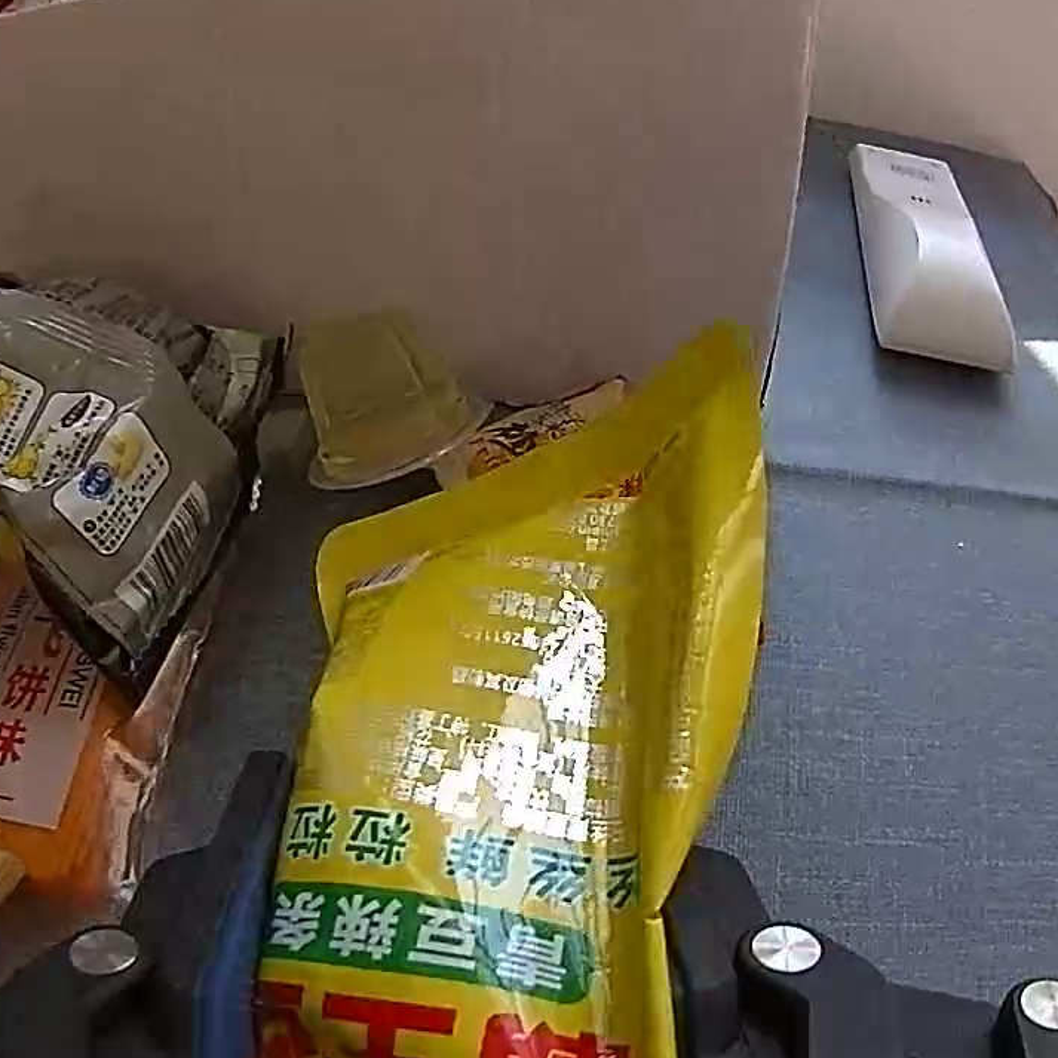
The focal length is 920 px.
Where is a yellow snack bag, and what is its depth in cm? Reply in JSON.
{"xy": [529, 705], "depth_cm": 10.4}
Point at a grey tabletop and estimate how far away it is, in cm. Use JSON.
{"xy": [971, 677], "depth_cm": 17.5}
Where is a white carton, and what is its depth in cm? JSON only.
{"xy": [303, 143], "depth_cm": 19.2}
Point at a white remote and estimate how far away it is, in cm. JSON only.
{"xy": [922, 251], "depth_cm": 24.3}
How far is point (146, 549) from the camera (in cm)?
17.2
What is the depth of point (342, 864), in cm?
9.1
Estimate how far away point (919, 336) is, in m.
0.240
